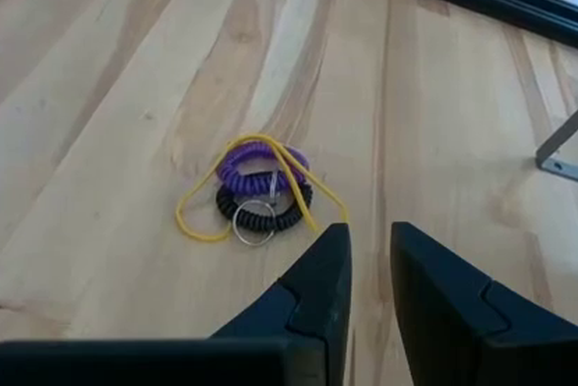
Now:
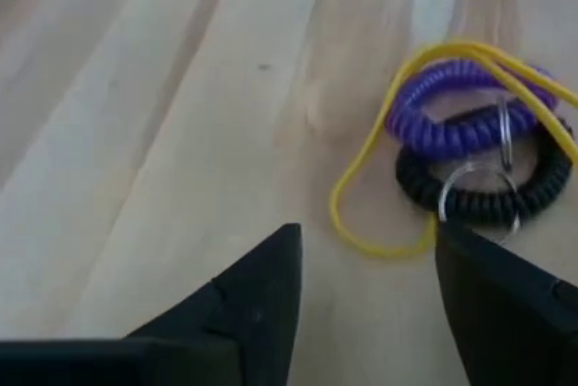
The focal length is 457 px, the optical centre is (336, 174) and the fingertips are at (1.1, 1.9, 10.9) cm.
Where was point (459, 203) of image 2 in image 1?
[244, 218]
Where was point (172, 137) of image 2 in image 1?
[81, 151]
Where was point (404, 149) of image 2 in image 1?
[223, 186]
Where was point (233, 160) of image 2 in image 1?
[121, 174]
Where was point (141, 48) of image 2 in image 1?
[63, 84]
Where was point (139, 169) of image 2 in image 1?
[57, 167]
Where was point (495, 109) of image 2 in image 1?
[271, 174]
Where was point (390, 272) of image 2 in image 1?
[201, 248]
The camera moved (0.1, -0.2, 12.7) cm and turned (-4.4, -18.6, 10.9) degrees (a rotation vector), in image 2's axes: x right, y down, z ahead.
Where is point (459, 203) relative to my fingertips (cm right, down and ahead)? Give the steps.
Match in image 1: (244, 218)
Lens distortion: small
With the camera's turn undone = (244, 218) rotated by (4.4, 18.6, -10.9) degrees = (400, 185)
Shift in x = 400 - 459 = -59 px
Pixels from centre = 400 - 336 = 64 px
Depth = (focal length * move right - pixels from centre * move ahead) / shift = (457 * 0.1 - 64 * 12.7) / (-59) = (45.7 - 812.8) / (-59) = -767.1 / (-59) = 13.0 cm
Right of the camera = (x - centre x) * depth / focal length = (459 - 336) * 13.0 / 457 = 3.5 cm
Down from the camera = (y - centre y) * depth / focal length = (203 - 174) * 13.0 / 457 = 0.8 cm
From the fingertips = (right, down, depth) - fingertips = (3.5, 0.8, 13.0) - (1.1, 1.9, 10.9) = (2.4, -1.1, 2.1) cm
Between the fingers? no
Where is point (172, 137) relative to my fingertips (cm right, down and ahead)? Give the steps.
Match in image 1: (81, 151)
Lens distortion: small
With the camera's turn undone = (81, 151) rotated by (4.4, 18.6, -10.9) degrees = (247, 150)
Shift in x = 247 - 172 = 75 px
Pixels from centre = 247 - 336 = -89 px
Depth = (focal length * move right - pixels from centre * move ahead) / shift = (457 * 0.1 - (-89) * 12.7) / 75 = (45.7 - (-1130.3)) / 75 = 1176 / 75 = 15.7 cm
Right of the camera = (x - centre x) * depth / focal length = (172 - 336) * 15.7 / 457 = -5.6 cm
Down from the camera = (y - centre y) * depth / focal length = (137 - 174) * 15.7 / 457 = -1.3 cm
From the fingertips = (right, down, depth) - fingertips = (-5.6, -1.3, 15.7) - (1.1, 1.9, 10.9) = (-6.7, -3.2, 4.8) cm
Between the fingers? no
